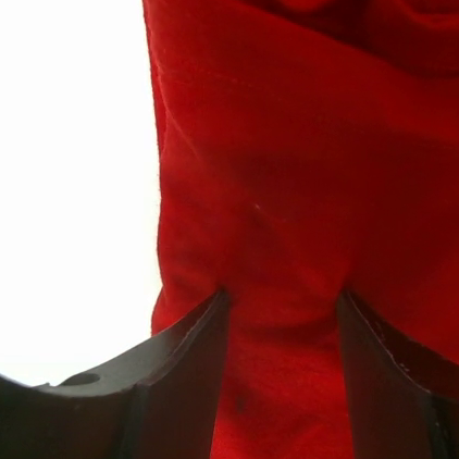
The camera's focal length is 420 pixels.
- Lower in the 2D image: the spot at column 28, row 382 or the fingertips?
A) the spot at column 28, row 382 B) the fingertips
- A)
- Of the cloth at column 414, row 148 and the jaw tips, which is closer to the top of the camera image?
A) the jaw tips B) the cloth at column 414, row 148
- B)
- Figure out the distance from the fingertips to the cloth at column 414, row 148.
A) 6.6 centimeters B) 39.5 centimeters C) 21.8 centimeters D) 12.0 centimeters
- A)
